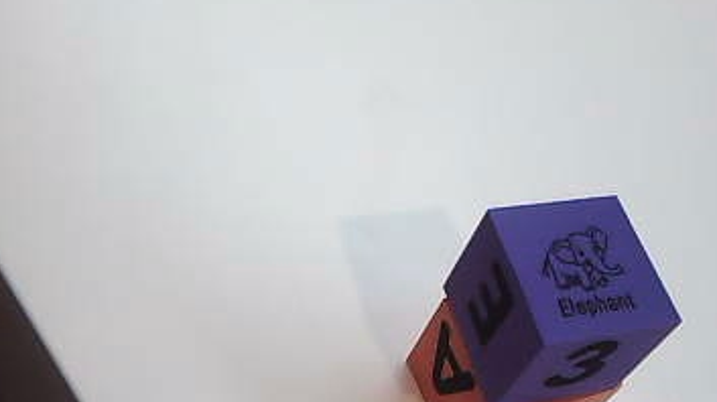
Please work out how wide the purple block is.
About 6.6 cm.
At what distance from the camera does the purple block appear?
About 28.5 cm.
